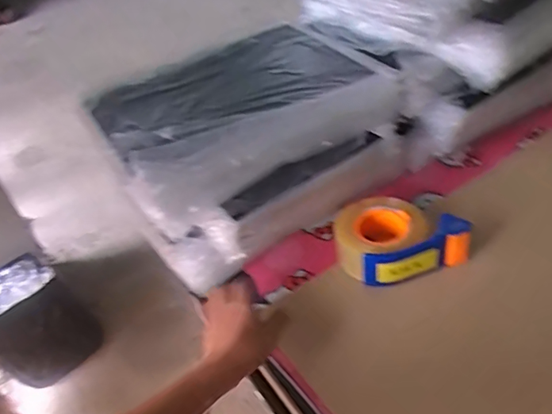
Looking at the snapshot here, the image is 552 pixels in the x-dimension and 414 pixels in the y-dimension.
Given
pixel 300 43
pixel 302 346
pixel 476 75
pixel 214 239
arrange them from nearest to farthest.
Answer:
1. pixel 302 346
2. pixel 214 239
3. pixel 476 75
4. pixel 300 43

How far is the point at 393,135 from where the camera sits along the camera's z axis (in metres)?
0.740

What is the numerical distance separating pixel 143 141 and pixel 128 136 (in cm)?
1.9

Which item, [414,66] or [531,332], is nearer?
[531,332]

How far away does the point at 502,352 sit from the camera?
57.7 cm

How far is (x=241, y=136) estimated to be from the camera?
65.5 centimetres

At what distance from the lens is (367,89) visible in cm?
71.4

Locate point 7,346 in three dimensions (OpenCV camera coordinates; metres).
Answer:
(-0.842, 0.437, 1.571)

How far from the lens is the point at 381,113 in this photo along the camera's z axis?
0.728m

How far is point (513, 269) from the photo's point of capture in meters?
0.655

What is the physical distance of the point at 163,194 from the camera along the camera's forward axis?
1.973 feet

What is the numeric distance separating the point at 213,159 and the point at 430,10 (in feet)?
1.125

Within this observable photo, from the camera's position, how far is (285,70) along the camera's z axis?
770 millimetres

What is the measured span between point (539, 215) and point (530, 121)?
27.2 centimetres

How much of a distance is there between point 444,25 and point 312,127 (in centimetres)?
22.0

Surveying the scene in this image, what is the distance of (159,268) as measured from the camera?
77.07 inches

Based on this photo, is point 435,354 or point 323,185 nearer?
point 435,354

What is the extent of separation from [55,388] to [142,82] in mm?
1360

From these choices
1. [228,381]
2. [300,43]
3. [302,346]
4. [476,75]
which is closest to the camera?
[228,381]

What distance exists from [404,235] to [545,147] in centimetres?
32.9

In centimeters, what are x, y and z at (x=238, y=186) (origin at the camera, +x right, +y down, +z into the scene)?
(-5.0, -2.7, 65.9)

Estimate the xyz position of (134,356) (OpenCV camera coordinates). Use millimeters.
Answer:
(-527, 557, 1865)

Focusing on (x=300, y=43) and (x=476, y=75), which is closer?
(x=476, y=75)
